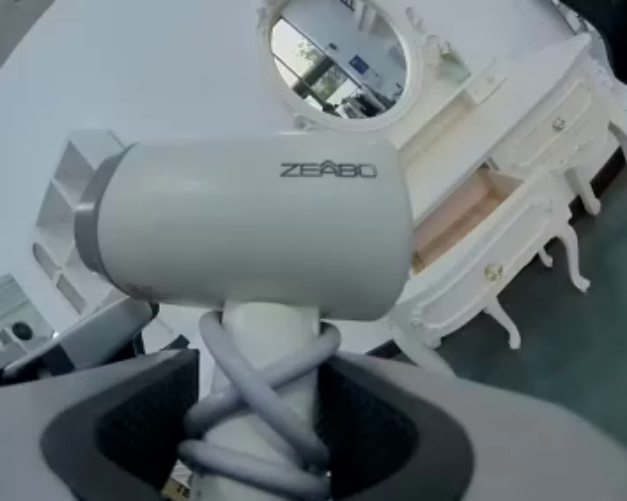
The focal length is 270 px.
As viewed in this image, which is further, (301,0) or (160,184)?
(301,0)

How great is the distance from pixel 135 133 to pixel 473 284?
4.596ft

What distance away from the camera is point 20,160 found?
42.49 inches

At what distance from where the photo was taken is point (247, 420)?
8.1 centimetres

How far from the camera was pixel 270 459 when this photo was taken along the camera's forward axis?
7.7 cm

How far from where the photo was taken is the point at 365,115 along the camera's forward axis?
92.8cm

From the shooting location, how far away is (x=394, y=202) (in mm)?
87

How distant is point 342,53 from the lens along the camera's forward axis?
34.09 inches

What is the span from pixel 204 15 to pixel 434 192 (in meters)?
1.107

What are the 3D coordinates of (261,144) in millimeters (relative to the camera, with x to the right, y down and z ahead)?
(-18, -38, 90)

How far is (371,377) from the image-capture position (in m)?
0.083

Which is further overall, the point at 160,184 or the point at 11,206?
the point at 11,206

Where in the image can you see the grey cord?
(248, 466)

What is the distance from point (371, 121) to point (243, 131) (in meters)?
0.508

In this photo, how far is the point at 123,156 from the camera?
8.3 centimetres

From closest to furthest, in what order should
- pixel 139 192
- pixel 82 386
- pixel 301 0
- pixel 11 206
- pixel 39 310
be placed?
pixel 82 386, pixel 139 192, pixel 301 0, pixel 11 206, pixel 39 310

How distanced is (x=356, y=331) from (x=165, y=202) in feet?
4.442

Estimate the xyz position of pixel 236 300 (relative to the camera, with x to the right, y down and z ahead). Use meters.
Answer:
(-0.027, 0.018, 0.092)
